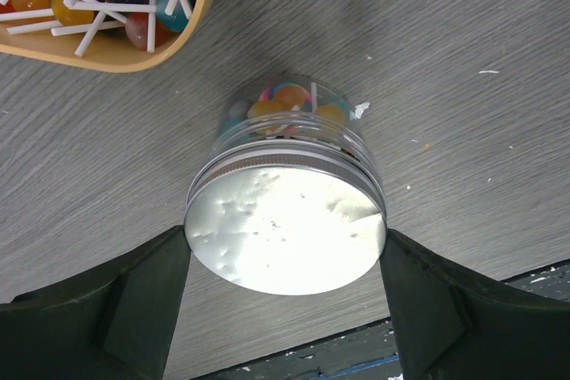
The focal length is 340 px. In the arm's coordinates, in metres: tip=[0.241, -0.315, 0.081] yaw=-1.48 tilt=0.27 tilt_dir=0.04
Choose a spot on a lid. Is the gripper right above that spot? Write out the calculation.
Lid: pixel (285, 223)
Going straight down, the gripper lands at: (283, 233)
Offset right in the picture ~ 0.000 m
Offset up in the picture ~ 0.014 m
Picture right, in the arm's axes = (cos(yaw), sin(yaw)) = (cos(-1.48), sin(-1.48)) = (0.091, -0.996)
Picture up, in the arm's axes = (-sin(yaw), cos(yaw)) = (0.996, 0.091)
Move = offset right * picture right + offset up * picture up = 0.000 * (0.091, -0.996) + 0.014 * (0.996, 0.091) = (0.014, 0.001) m
Target = tip + move = (0.241, -0.315) + (0.014, 0.001) = (0.255, -0.314) m
Distance to move = sqrt(0.014**2 + 0.001**2) = 0.014 m
Lined up (within 0.02 m)? 0.014 < 0.02, so yes
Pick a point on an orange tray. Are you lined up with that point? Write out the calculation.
Orange tray: pixel (112, 55)
Going straight down, the gripper lands at: (283, 233)
Offset right in the picture ~ -0.065 m
Offset up in the picture ~ 0.068 m
Picture right, in the arm's axes = (cos(yaw), sin(yaw)) = (cos(-1.48), sin(-1.48)) = (0.091, -0.996)
Picture up, in the arm's axes = (-sin(yaw), cos(yaw)) = (0.996, 0.091)
Move = offset right * picture right + offset up * picture up = -0.065 * (0.091, -0.996) + 0.068 * (0.996, 0.091) = (0.062, 0.071) m
Target = tip + move = (0.241, -0.315) + (0.062, 0.071) = (0.303, -0.244) m
Distance to move = sqrt(0.062**2 + 0.071**2) = 0.094 m
Lined up (within 0.02 m)? 0.094 >= 0.02, so no
